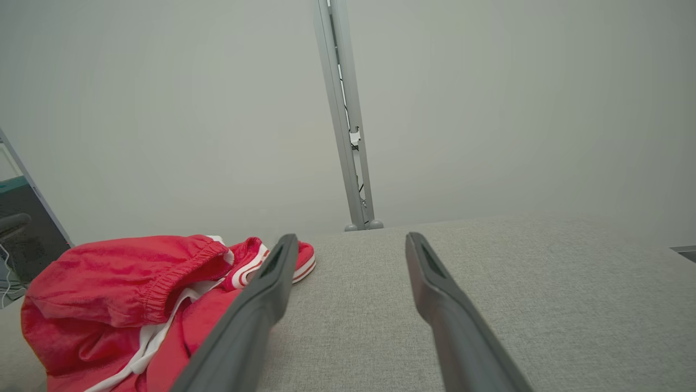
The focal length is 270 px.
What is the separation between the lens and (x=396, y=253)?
0.376 m

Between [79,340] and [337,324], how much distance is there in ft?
0.757

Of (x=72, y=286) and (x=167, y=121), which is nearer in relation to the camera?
(x=72, y=286)

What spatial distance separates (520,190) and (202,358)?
0.773m

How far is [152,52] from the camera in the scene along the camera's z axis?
24.24 inches

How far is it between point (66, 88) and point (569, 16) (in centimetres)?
118.3

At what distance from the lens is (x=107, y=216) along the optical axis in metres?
0.806

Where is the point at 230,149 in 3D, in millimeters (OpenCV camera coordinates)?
(-301, -117, 694)

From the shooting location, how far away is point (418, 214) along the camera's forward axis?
73.3 centimetres

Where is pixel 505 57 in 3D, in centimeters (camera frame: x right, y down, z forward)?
(34.0, -29.3, 56.5)

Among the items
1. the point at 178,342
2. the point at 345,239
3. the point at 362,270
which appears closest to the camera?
the point at 178,342

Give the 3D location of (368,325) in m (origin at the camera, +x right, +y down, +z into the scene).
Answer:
(0.021, 0.126, 0.260)

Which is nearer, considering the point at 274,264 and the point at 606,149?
the point at 274,264

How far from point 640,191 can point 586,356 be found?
2.302 feet

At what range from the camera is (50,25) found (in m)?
0.599

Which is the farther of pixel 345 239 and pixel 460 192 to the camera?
pixel 460 192

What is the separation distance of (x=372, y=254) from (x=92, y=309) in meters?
0.299

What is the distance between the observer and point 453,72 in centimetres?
58.9

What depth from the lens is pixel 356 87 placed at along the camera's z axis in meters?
0.625

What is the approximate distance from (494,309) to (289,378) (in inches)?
7.81

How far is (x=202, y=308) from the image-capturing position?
23.2 cm

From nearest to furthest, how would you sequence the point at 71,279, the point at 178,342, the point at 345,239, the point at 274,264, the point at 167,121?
the point at 274,264
the point at 178,342
the point at 71,279
the point at 345,239
the point at 167,121

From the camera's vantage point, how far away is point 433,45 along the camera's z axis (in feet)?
1.884
